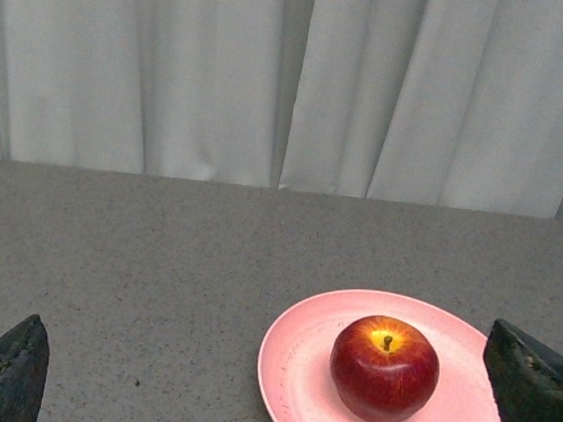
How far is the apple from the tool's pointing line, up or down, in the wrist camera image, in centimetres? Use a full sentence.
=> In the gripper frame, the vertical correction needed to align with the apple is 21 cm down.
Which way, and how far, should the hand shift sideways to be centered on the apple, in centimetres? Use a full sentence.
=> Compared with the fingertips, the apple sits off to the side by 12 cm to the right.
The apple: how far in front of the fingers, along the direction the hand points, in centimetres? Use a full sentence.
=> Along the gripper's pointing direction, the apple lies ahead of the fingertips by 21 cm.
